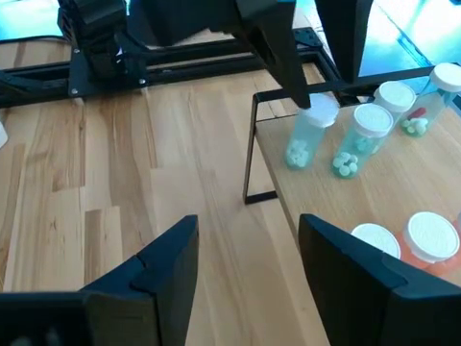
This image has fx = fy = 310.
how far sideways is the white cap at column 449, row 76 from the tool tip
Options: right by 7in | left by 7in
right by 7in
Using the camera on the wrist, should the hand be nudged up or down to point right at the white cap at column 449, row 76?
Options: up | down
up
